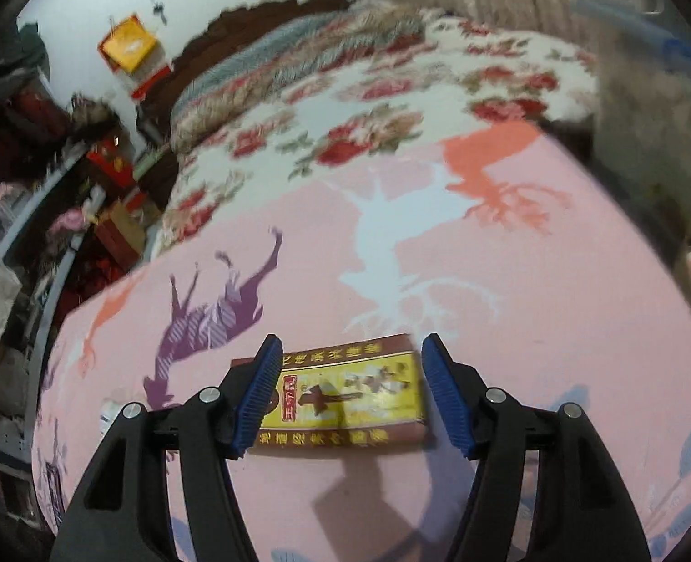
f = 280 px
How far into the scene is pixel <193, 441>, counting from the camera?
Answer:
Approx. 5.6 cm.
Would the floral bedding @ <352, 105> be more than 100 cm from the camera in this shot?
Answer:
No.
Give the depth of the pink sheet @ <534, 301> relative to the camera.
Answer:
Approx. 15.4 cm.
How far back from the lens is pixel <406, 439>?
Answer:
Approx. 11.8 cm.
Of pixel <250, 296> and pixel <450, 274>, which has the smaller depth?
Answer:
Pixel <450, 274>.
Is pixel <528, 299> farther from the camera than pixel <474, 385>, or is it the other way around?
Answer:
Pixel <528, 299>.
